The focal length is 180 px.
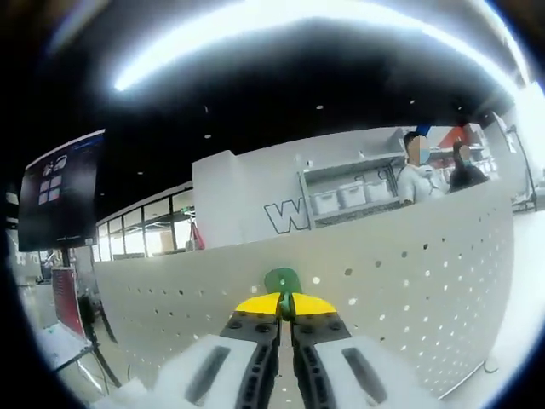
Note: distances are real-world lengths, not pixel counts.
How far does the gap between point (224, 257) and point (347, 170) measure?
7.975ft

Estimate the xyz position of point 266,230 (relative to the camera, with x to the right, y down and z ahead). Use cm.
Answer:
(-25.7, 31.7, 267.0)

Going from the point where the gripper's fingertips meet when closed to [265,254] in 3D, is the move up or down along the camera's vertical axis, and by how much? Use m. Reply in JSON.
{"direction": "up", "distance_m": 0.021}

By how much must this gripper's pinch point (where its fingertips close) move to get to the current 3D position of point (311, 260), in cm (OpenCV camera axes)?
(1.0, -1.7, 0.3)

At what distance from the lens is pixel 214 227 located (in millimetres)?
2531

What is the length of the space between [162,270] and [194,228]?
102.40 inches

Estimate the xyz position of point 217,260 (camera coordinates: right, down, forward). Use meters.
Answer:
(-0.055, 0.042, 0.139)

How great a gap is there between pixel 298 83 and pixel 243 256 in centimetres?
228.6

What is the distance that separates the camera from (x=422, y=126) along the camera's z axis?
2.512m

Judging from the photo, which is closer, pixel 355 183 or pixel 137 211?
pixel 355 183

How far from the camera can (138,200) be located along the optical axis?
3514mm

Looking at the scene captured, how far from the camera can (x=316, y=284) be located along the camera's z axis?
0.127 m

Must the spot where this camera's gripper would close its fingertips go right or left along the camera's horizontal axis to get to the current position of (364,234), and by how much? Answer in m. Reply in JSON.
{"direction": "right", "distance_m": 0.051}

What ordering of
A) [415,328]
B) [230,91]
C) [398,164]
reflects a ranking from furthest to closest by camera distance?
[398,164], [230,91], [415,328]

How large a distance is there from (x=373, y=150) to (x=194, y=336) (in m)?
3.160

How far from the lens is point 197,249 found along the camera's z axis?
7.876 feet

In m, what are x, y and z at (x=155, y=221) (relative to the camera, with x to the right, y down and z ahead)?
(-3.040, 0.303, 3.494)

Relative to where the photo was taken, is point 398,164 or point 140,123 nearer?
point 140,123

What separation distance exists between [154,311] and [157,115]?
8.052 ft

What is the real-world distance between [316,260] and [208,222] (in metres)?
2.690

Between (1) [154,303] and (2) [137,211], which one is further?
(2) [137,211]

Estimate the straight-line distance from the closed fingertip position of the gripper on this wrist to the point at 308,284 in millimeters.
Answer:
8

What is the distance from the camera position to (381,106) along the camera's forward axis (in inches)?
89.57

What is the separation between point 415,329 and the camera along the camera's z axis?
0.109 m

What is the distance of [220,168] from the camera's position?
268.6 cm

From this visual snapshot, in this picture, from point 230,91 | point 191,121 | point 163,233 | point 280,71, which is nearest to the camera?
point 280,71

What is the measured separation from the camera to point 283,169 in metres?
2.777
